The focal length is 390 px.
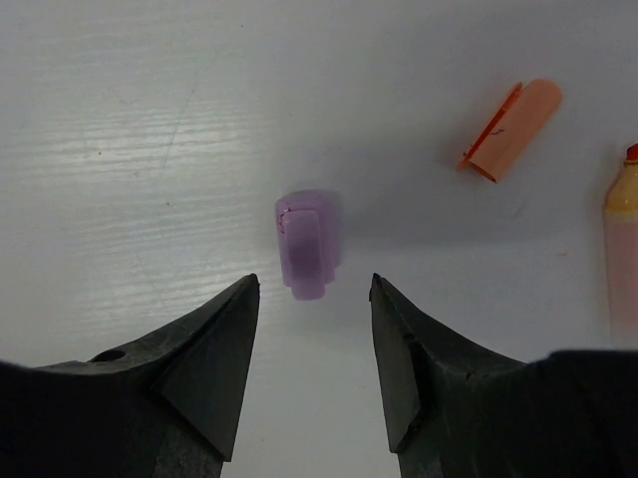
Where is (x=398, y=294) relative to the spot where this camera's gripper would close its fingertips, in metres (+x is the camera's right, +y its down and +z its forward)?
(0.028, -0.001, -0.026)

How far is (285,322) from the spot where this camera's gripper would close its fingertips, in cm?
5.3

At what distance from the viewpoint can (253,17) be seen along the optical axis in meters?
0.152

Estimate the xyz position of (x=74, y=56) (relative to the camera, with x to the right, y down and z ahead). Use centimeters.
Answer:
(-10.2, -7.3, 15.6)

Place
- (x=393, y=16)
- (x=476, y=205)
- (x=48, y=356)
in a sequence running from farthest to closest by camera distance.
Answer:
(x=48, y=356)
(x=476, y=205)
(x=393, y=16)

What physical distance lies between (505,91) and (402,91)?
1.69 inches

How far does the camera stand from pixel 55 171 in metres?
0.171

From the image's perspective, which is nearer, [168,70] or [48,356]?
[168,70]

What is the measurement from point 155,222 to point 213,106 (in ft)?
0.195

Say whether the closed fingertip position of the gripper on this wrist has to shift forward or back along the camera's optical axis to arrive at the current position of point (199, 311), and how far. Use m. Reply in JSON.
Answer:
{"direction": "back", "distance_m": 0.042}

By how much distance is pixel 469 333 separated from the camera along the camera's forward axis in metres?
0.196

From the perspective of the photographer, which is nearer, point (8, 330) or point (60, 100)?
point (60, 100)

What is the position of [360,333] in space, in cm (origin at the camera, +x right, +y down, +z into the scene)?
(1.7, 4.8, 19.6)

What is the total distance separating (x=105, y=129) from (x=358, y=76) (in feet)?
0.359

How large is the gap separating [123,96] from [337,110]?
0.089 metres

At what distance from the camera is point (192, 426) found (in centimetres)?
8.0

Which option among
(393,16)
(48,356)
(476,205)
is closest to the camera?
(393,16)

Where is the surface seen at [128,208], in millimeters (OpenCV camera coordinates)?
(-90, -13, 176)

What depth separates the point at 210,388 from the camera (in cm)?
9.2

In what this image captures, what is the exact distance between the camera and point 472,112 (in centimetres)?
16.3

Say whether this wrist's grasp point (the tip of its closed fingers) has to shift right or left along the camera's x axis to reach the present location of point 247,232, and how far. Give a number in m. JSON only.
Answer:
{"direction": "left", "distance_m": 0.031}

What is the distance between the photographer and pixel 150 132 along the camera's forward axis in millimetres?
166

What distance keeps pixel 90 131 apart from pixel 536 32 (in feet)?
0.617

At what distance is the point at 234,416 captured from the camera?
0.116 m

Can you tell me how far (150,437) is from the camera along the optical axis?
6.3 cm

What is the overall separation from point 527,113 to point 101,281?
200 mm

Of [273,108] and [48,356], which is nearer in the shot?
[273,108]
